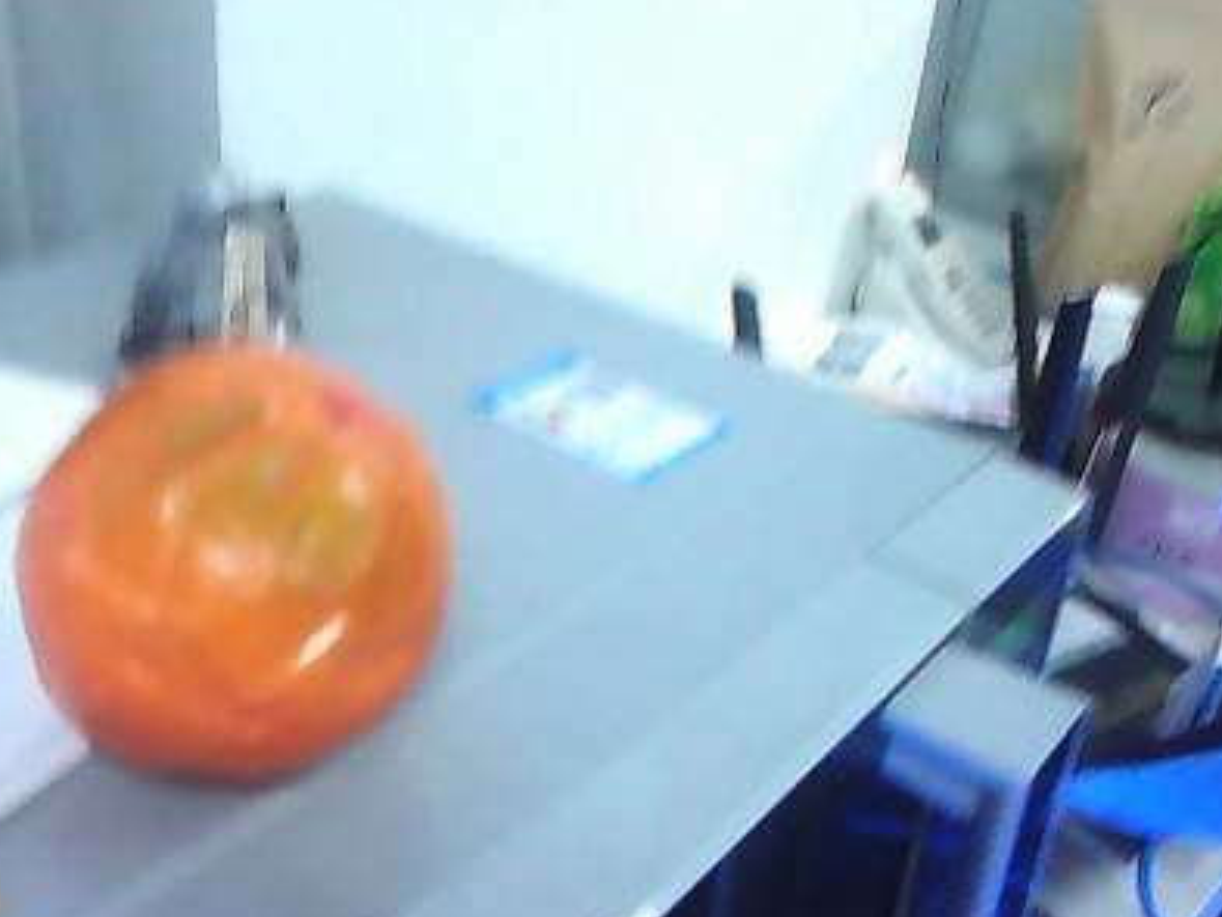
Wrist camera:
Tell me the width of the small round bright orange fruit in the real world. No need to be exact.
7 cm
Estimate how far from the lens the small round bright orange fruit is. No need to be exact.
23 cm
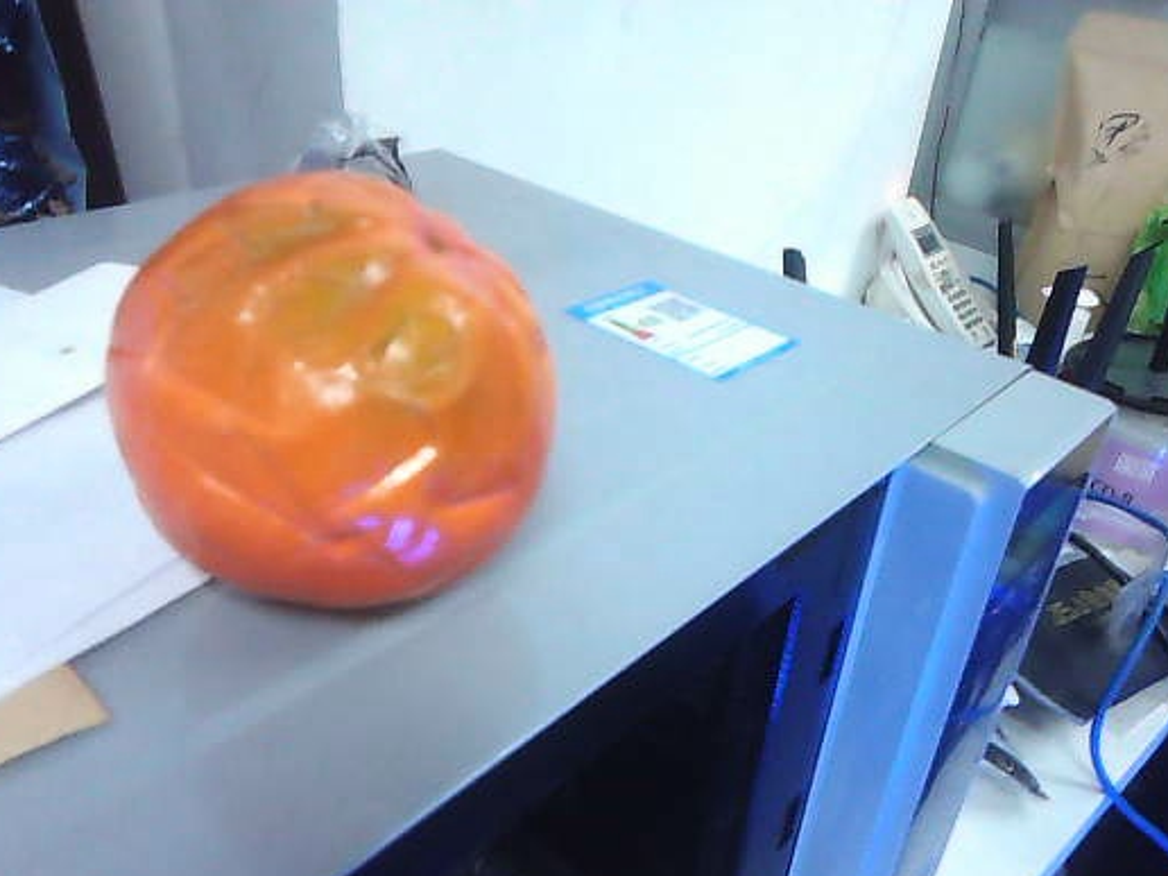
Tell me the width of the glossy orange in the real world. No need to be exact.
7 cm
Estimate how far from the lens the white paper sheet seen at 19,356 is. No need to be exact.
26 cm
